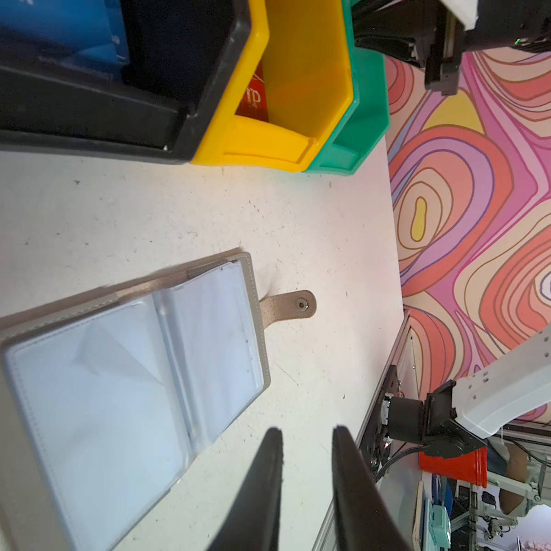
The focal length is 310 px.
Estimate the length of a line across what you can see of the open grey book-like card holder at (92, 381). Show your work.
Physical span ≈ 10.0 cm
Edge pixels: (114, 292), (178, 479)
Apparent span = √((178 - 114)² + (479 - 292)²) = 198 px
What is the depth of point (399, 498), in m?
0.604
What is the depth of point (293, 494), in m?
0.285
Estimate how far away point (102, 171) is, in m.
0.147
